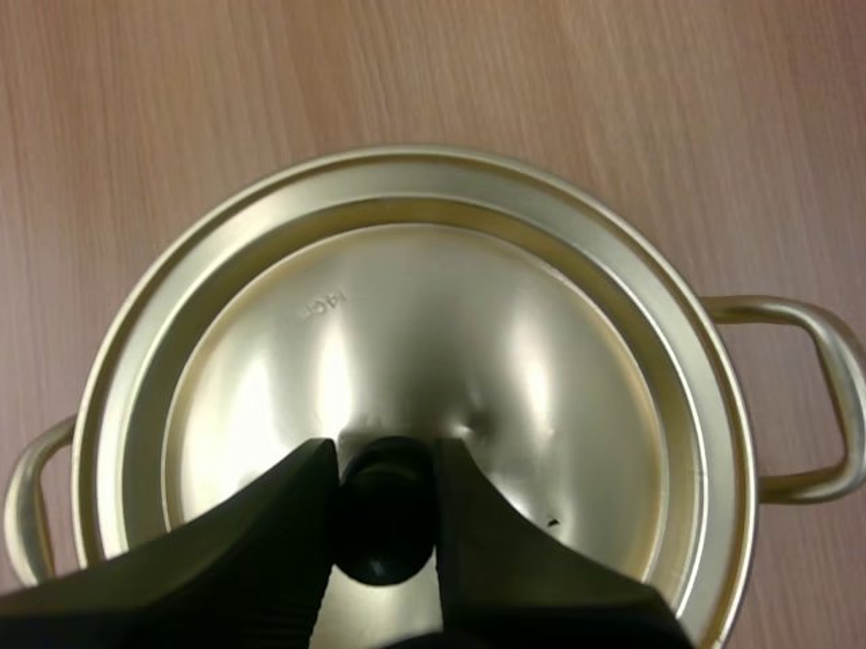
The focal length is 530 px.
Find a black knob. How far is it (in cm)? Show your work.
Location: (386, 536)
Endpoints: (384, 438), (384, 586)
Span in pixels = 586 − 438 = 148 px
Real span ≈ 3.4 cm
Distance = focal length × real span / span in pixels = 530 × 3.4 / 148 = 12.2 cm
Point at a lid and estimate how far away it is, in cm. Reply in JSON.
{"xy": [433, 337], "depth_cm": 14.4}
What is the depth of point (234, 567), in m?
0.071
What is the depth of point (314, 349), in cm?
14.5
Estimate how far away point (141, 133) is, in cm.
23.8
